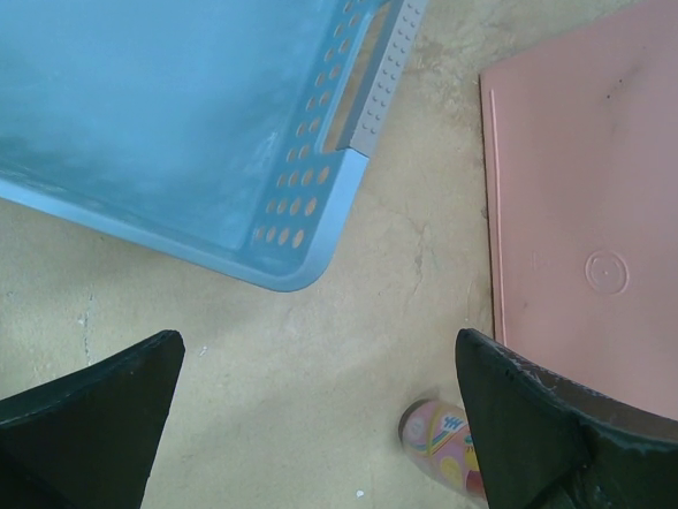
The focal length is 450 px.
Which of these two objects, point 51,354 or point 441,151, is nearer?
point 51,354

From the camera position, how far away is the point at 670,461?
0.052 meters

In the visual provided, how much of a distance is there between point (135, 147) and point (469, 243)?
0.227m

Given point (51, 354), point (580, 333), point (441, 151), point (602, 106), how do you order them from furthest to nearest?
point (441, 151), point (580, 333), point (602, 106), point (51, 354)

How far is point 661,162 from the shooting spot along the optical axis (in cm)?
22.6

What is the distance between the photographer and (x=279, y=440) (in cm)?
27.2

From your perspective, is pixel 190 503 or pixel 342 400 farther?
pixel 342 400

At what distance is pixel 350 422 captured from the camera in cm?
29.4

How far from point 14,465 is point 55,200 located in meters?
0.093

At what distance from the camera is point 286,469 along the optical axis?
0.276 meters

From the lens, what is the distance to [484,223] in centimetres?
33.3

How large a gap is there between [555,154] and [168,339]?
0.822 ft

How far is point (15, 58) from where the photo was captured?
199 mm

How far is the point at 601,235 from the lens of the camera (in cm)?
26.0

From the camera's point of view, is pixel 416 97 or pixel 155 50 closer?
pixel 155 50

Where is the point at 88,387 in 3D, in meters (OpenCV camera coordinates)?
(-0.053, 0.028, 0.093)

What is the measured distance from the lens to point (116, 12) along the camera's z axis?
21.5cm

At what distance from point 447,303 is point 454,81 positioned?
6.12 inches

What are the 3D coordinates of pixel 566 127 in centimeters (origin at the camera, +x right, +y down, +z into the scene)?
(13.8, -7.7, 26.9)

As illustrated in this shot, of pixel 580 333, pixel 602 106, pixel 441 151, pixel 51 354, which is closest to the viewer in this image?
pixel 51 354

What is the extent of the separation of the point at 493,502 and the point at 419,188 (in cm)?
22.2

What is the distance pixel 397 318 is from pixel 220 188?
14.4cm

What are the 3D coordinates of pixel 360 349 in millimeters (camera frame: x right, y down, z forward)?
(14, 62, 293)
